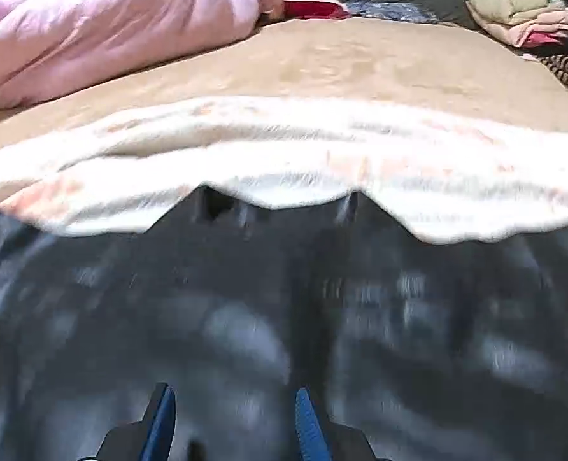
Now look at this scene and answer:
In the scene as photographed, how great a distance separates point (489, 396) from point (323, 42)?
37.07 inches

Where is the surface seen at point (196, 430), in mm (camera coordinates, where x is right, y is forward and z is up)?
(-33, 133, -76)

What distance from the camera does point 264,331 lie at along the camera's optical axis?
0.543ft

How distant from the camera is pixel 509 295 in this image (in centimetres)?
17.2

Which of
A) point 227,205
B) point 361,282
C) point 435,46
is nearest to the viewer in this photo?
point 361,282

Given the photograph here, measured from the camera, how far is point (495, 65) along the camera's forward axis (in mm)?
827

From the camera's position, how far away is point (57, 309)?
17.6 cm

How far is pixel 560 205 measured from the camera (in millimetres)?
317

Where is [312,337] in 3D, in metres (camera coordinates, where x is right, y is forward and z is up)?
(0.013, 0.163, -0.045)

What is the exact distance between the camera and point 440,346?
16.1cm

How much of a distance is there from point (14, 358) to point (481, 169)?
0.408 metres

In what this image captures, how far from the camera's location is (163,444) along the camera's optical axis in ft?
0.281

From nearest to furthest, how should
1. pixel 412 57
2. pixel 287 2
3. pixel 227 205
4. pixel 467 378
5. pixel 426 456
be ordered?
1. pixel 426 456
2. pixel 467 378
3. pixel 227 205
4. pixel 412 57
5. pixel 287 2

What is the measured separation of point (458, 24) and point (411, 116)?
55.39 inches

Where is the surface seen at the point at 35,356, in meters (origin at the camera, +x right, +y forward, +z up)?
(-0.120, 0.154, -0.057)

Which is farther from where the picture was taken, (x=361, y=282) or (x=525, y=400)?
(x=361, y=282)

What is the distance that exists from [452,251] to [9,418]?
23.7 centimetres

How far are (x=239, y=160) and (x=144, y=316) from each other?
0.747 feet

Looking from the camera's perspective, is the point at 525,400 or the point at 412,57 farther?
the point at 412,57

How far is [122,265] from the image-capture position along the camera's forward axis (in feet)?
0.657

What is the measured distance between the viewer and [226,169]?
35.8 cm

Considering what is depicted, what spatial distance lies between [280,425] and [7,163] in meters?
0.505

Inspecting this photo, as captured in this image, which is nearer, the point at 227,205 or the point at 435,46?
the point at 227,205
